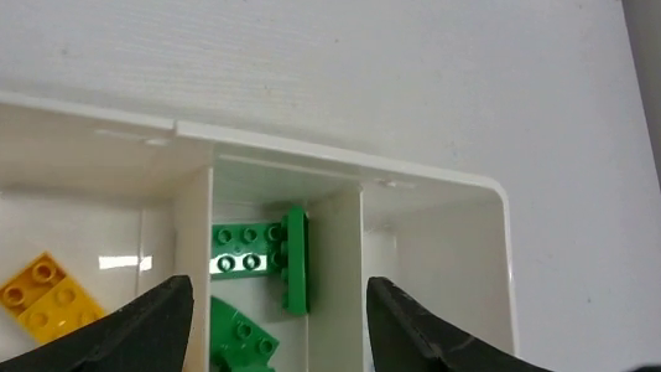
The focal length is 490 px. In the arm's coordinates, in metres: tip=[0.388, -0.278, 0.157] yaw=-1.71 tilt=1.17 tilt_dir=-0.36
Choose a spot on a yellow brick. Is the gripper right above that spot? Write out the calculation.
Yellow brick: at (46, 296)
Where the gripper would land: (209, 307)
Gap right in the image ≈ -0.067 m
Gap up in the image ≈ 0.006 m
Image right, in the arm's axes = (cos(yaw), sin(yaw)) = (cos(-1.71), sin(-1.71)) = (-0.139, -0.990)
Image up, in the arm's axes = (-sin(yaw), cos(yaw)) = (0.990, -0.139)
Move = gap right × image right + gap up × image up = -0.067 × (-0.139, -0.990) + 0.006 × (0.990, -0.139) = (0.015, 0.065) m
Goal = tip + move = (0.388, -0.278) + (0.015, 0.065) = (0.403, -0.213) m
Length of the move = √(0.015² + 0.065²) = 0.067 m
Lined up (within 0.02 m)? 0.067 ≥ 0.02, so no
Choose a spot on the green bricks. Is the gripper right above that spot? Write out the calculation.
Green bricks: at (263, 256)
Where the gripper would land: (209, 307)
Gap right in the image ≈ 0.046 m
Gap up in the image ≈ 0.036 m
Image right, in the arm's axes = (cos(yaw), sin(yaw)) = (cos(-1.71), sin(-1.71)) = (-0.139, -0.990)
Image up, in the arm's axes = (-sin(yaw), cos(yaw)) = (0.990, -0.139)
Move = gap right × image right + gap up × image up = 0.046 × (-0.139, -0.990) + 0.036 × (0.990, -0.139) = (0.029, -0.051) m
Goal = tip + move = (0.388, -0.278) + (0.029, -0.051) = (0.417, -0.329) m
Length of the move = √(0.029² + (-0.051)²) = 0.059 m
Lined up (within 0.02 m)? 0.059 ≥ 0.02, so no
